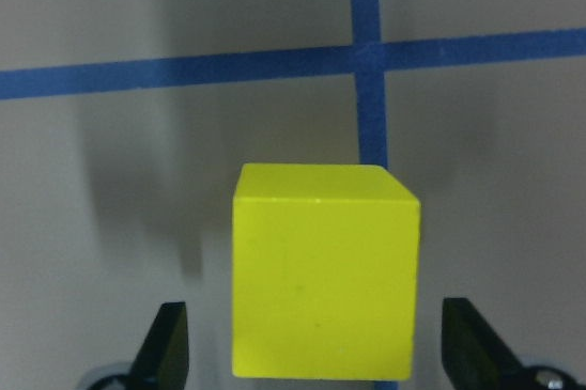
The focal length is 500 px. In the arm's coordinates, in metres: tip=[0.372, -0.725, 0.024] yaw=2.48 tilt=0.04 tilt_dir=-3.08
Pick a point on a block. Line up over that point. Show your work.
Block: pixel (327, 234)
Where the gripper would land: (312, 318)
Offset right in the image ~ 0.002 m
Offset up in the image ~ 0.035 m
Image right, in the arm's axes = (cos(yaw), sin(yaw)) = (cos(2.48), sin(2.48)) = (-0.789, 0.614)
Image up, in the arm's axes = (-sin(yaw), cos(yaw)) = (-0.614, -0.789)
Move = offset right * image right + offset up * image up = 0.002 * (-0.789, 0.614) + 0.035 * (-0.614, -0.789) = (-0.023, -0.026) m
Goal = tip + move = (0.372, -0.725) + (-0.023, -0.026) = (0.349, -0.751) m
Distance to move = sqrt((-0.023)**2 + (-0.026)**2) = 0.035 m
Lined up before the move (within 0.02 m)? 0.035 >= 0.02, so no
